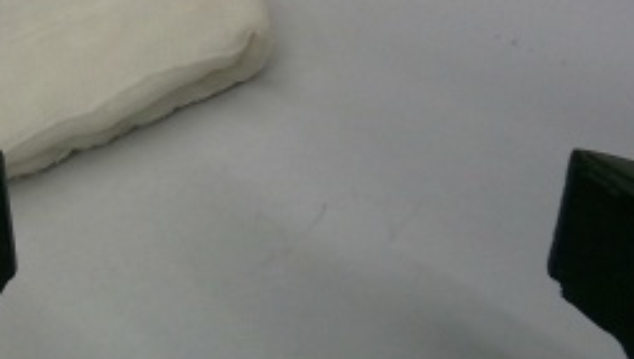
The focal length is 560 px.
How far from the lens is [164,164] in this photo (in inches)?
6.36

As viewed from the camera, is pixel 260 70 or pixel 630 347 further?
pixel 260 70

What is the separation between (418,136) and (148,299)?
8.6 cm

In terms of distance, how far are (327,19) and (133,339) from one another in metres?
0.119

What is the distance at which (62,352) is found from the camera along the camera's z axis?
0.133 m

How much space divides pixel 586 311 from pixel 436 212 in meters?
0.059

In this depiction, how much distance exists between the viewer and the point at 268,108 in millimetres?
170

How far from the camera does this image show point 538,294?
0.136 m

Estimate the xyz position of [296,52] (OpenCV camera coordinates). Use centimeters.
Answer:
(-0.7, -4.2, 18.2)

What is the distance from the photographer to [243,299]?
13.9 centimetres

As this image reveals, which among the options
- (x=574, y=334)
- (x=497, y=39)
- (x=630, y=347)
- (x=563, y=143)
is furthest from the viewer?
(x=497, y=39)

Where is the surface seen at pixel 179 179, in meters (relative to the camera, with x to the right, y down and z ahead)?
(-0.040, 0.000, 0.158)

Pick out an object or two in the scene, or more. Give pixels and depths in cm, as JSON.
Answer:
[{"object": "cloth", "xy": [72, 16], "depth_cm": 17.4}]

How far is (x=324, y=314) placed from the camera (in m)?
0.136

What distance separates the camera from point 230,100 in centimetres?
17.3

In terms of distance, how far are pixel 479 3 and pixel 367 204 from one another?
3.33 inches

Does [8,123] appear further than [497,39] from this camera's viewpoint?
No

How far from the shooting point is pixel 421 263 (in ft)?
0.463
